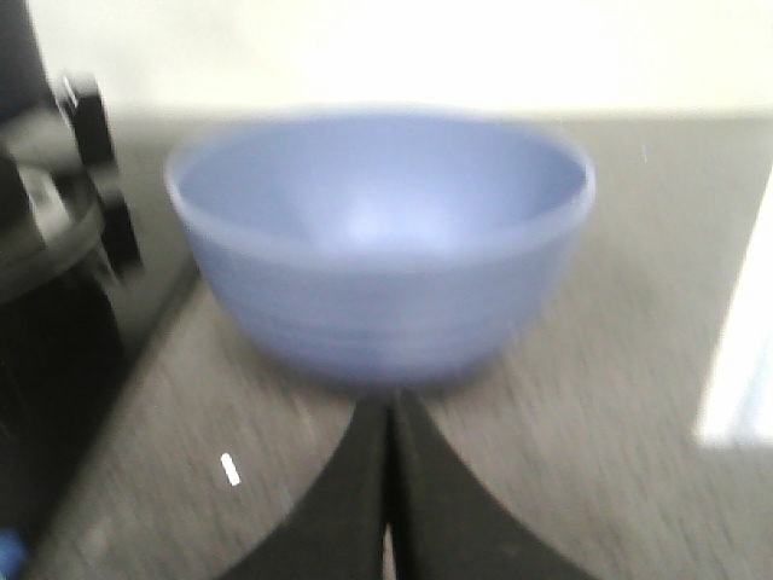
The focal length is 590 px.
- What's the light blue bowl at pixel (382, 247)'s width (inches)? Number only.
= 4.7
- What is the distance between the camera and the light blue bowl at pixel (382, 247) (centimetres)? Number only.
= 27.5
